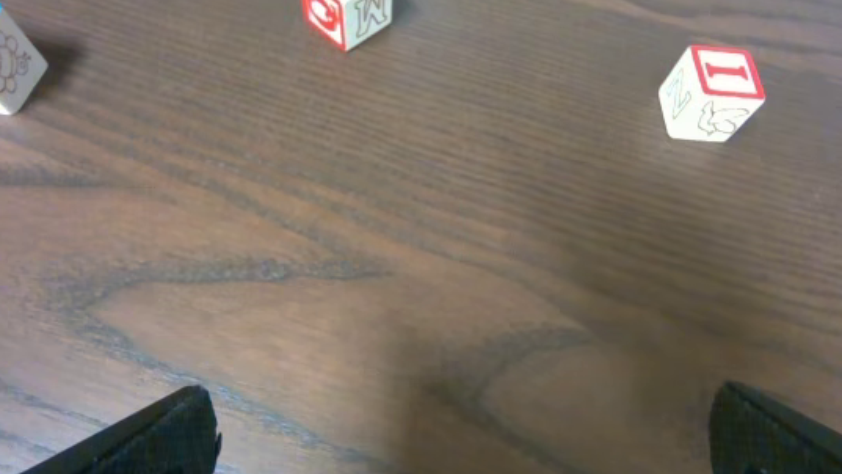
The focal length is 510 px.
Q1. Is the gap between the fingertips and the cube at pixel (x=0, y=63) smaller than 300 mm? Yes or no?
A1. Yes

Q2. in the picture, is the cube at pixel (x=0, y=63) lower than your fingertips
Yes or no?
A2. No

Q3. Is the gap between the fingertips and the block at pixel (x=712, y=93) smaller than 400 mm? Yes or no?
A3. Yes

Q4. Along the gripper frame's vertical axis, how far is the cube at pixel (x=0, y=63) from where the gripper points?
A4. 52 mm up

